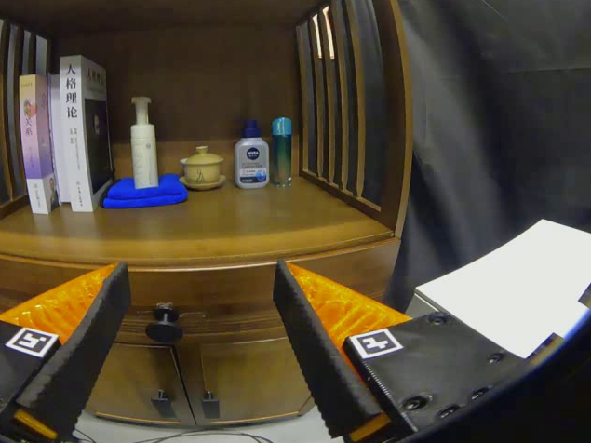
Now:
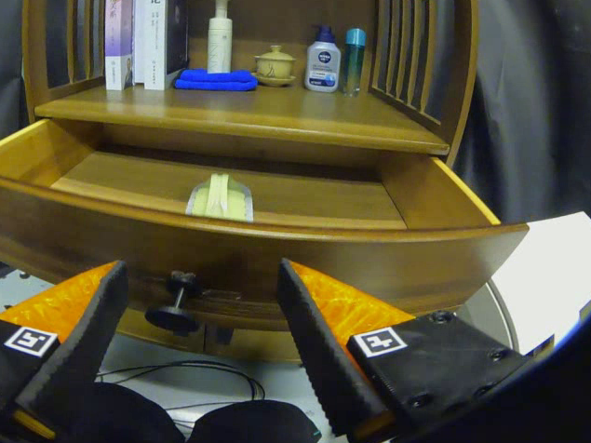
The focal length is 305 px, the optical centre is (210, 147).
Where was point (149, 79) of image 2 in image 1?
[75, 201]
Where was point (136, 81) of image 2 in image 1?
[62, 201]
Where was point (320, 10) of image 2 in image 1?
[243, 97]
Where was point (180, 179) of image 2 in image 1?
hidden
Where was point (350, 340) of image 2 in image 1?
on the gripper
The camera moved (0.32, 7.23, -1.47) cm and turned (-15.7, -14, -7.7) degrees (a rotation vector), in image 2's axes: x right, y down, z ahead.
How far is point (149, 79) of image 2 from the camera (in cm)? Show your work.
Same point in image 1: (75, 201)
Lens distortion: too large to triangulate
Estimated depth ≈ 47.1 cm
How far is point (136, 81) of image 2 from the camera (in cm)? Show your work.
Same point in image 1: (62, 201)
Lens distortion: too large to triangulate
Estimated depth ≈ 51.2 cm
